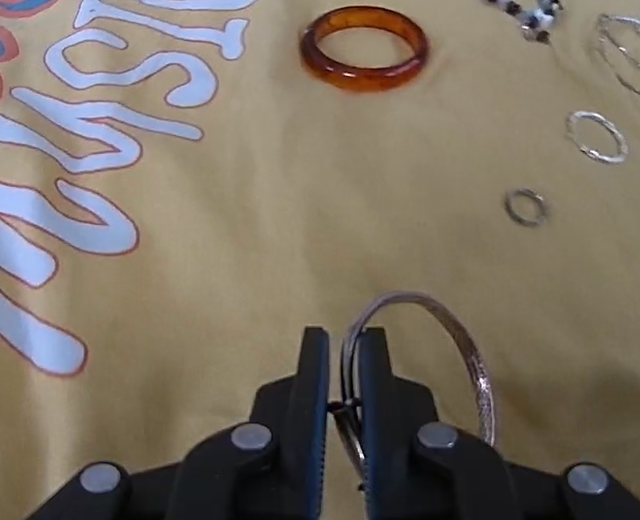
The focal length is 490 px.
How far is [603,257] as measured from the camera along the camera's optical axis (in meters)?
0.200

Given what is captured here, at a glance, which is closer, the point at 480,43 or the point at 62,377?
the point at 62,377

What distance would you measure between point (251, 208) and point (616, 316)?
0.538ft

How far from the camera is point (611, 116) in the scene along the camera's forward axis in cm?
25.1

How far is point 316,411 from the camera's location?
0.284ft

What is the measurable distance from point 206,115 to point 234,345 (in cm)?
11.6

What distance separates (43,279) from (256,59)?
159 millimetres

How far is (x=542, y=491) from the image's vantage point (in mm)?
67

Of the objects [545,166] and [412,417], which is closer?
[412,417]

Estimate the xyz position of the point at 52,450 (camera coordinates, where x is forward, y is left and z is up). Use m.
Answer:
(0.139, 0.090, -0.066)

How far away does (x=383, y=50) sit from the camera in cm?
26.0

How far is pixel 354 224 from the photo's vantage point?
19.7cm

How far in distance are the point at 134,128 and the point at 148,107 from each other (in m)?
0.016

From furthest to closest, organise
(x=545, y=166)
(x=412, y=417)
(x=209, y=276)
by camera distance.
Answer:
(x=545, y=166), (x=209, y=276), (x=412, y=417)

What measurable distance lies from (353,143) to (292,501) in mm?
179

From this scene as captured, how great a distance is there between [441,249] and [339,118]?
8.3 centimetres

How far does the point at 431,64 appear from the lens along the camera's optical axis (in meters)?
0.258

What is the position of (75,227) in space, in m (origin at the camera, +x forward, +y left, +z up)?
(0.181, 0.099, 0.012)

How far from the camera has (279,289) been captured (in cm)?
18.0

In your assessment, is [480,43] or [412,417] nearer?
[412,417]

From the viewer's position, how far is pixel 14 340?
0.154 meters

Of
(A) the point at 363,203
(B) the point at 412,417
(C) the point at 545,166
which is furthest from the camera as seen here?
(C) the point at 545,166

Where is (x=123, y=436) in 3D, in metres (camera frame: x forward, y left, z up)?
(0.146, 0.065, -0.060)
